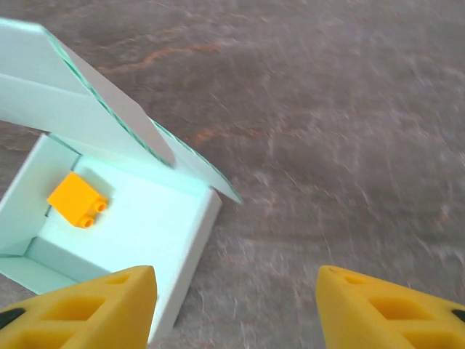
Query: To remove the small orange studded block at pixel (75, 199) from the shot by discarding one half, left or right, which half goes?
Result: left
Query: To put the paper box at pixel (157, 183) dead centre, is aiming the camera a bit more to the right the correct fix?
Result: no
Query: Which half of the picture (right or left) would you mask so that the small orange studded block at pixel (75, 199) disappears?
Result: left
